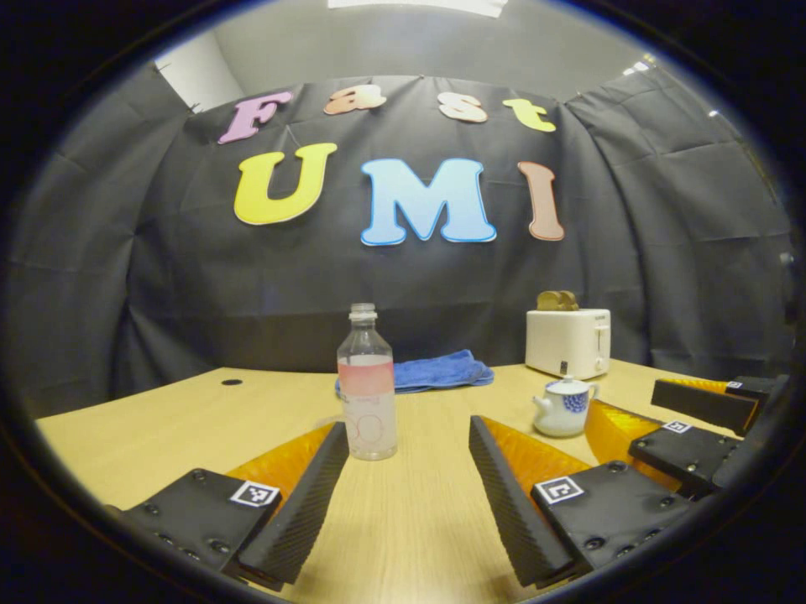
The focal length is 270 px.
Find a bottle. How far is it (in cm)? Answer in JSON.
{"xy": [364, 353], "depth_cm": 24.1}
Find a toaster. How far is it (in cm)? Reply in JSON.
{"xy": [566, 351], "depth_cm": 45.6}
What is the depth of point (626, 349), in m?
0.60
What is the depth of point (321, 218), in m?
0.59
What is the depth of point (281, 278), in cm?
58.4
